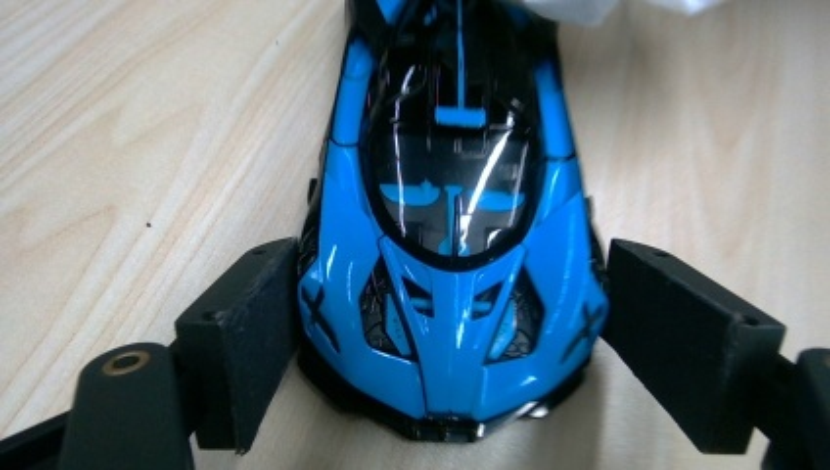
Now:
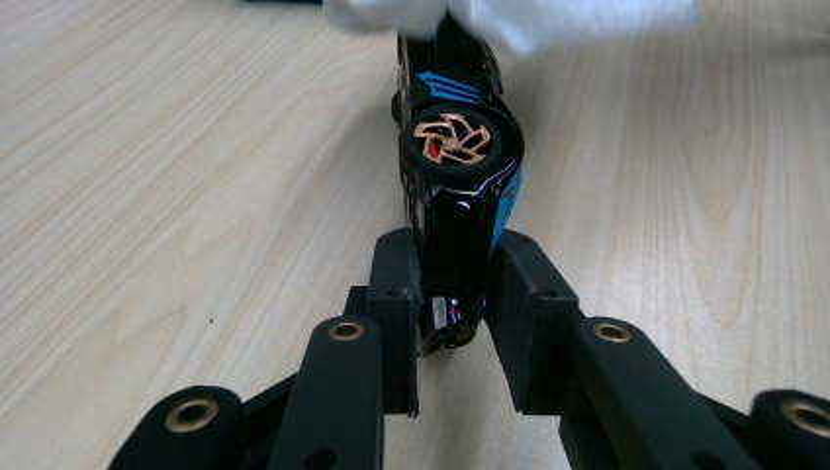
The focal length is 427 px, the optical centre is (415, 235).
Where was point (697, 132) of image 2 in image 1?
[711, 48]
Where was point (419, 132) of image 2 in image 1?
moved
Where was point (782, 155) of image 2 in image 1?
[795, 81]
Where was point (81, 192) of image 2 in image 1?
out of view
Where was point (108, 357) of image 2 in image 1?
[12, 263]
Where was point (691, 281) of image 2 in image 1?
[697, 206]
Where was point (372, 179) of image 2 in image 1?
hidden
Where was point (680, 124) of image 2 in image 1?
[693, 38]
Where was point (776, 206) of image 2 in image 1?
[785, 134]
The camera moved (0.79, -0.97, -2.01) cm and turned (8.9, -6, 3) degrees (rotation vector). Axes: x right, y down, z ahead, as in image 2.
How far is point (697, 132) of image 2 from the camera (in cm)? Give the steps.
Same point in image 1: (711, 48)
Lens distortion: small
Without the rotation = (711, 48) rotated by (-8.9, 6, -3) degrees = (753, 95)
Parallax in x = 753 - 697 = 56 px
Pixels from centre = 753 - 415 = 338 px
Depth = (focal length * move right - pixels from centre * move ahead) / parallax = (427 * 0.79 - 338 * (-2.01)) / 56 = (337.33 - (-679.38)) / 56 = 1016.71 / 56 = 18.2 cm
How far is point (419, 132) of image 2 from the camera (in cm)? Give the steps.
Same point in image 1: it moved, so can't triangulate
Depth: about 8.4 cm
